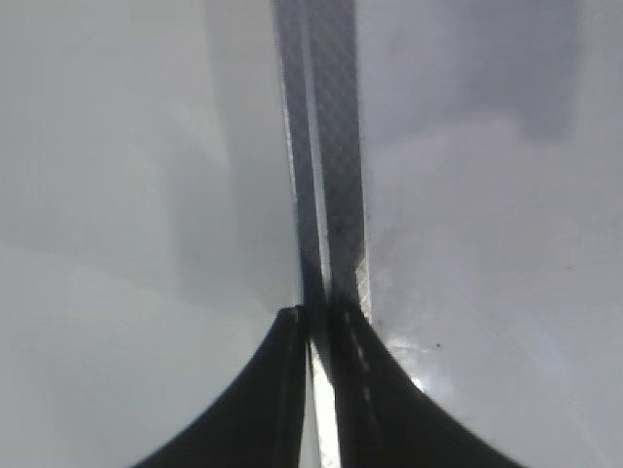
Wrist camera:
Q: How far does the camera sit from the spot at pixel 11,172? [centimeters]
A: 12.0 centimeters
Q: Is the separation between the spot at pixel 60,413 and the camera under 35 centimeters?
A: yep
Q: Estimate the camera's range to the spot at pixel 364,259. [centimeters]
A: 12.0 centimeters
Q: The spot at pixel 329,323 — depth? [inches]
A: 4.5 inches
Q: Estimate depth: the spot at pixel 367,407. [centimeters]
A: 7.6 centimeters
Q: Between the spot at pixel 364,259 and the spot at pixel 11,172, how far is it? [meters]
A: 0.091 meters
